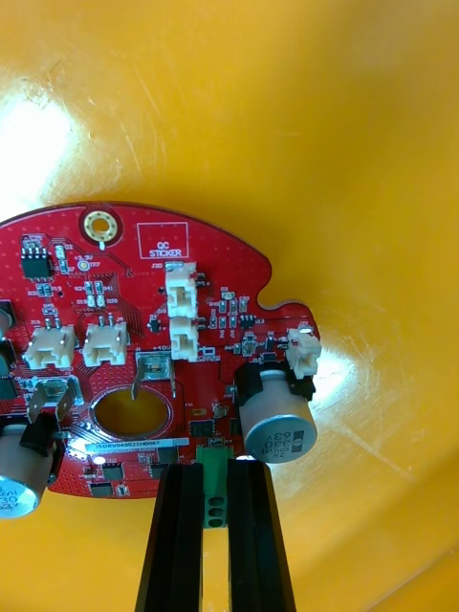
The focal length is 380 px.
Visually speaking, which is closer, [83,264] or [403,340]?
[83,264]

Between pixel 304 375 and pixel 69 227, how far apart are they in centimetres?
6.0

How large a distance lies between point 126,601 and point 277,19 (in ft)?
0.60

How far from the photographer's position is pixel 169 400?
0.306ft

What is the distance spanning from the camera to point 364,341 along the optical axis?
0.333 feet

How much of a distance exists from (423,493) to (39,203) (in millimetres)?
146

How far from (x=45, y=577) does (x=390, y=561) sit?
0.406ft

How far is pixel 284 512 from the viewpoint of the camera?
0.406 ft

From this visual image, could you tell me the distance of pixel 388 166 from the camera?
8.5 centimetres

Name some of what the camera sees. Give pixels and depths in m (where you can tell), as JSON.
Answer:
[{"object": "round red circuit board", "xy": [143, 325], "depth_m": 0.084}, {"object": "green connector", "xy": [216, 499]}]

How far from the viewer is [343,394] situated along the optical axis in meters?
0.11

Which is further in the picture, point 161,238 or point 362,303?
point 362,303

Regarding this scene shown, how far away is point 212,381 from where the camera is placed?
0.09 m

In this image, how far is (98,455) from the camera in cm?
9.9

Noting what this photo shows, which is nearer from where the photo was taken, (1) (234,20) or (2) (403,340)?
(1) (234,20)

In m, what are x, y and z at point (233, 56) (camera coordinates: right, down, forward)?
(0.003, -0.048, 0.074)

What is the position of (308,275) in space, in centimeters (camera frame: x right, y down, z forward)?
(2.2, -0.5, 9.3)

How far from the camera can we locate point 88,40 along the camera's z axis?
0.07 meters
